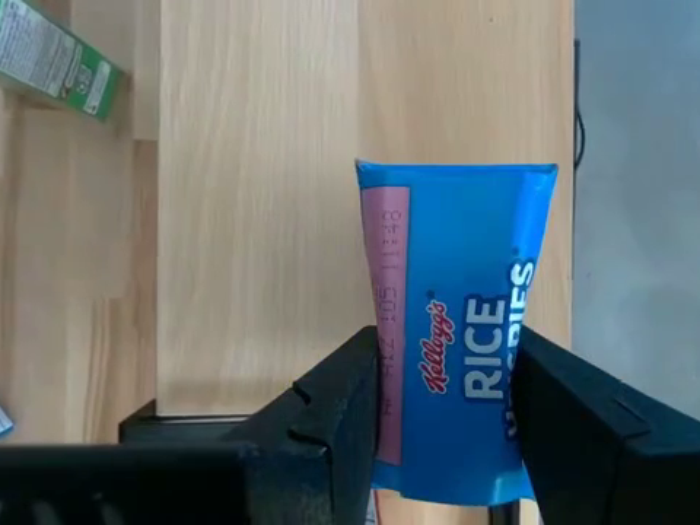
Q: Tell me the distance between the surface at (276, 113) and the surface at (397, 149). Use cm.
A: about 6 cm
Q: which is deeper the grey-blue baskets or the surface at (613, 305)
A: I don't see any grey-blue baskets in this image.
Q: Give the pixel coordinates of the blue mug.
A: I don't see any blue mug in this image.
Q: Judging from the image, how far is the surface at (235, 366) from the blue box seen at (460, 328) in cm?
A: about 16 cm
